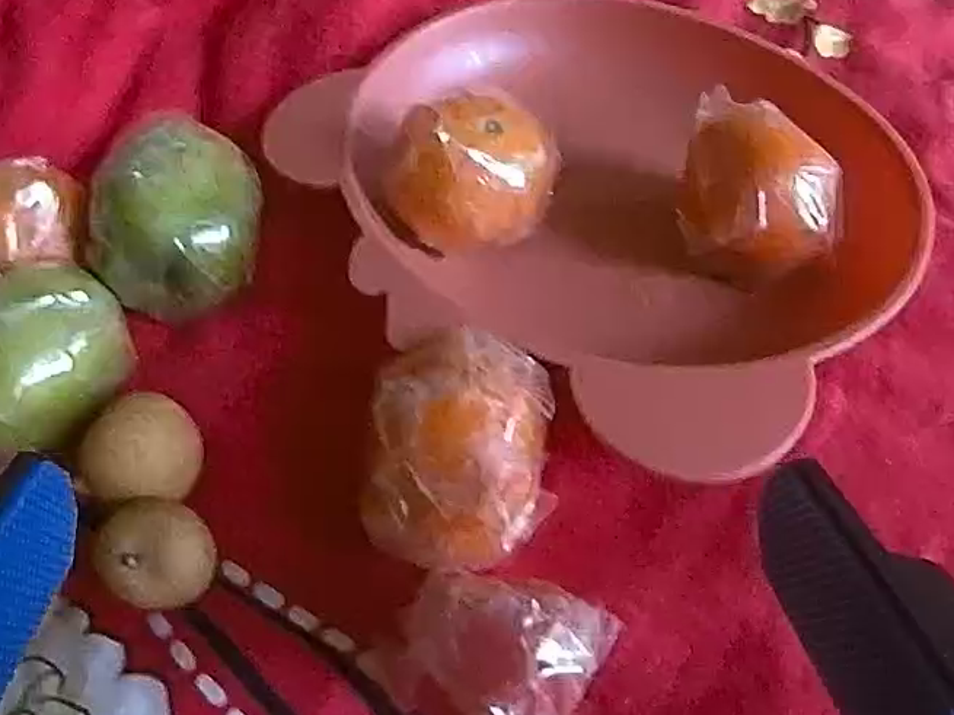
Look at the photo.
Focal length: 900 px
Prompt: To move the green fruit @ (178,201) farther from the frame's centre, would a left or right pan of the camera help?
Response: Right.

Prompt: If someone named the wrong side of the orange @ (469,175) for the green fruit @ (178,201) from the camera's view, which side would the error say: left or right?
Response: Right.

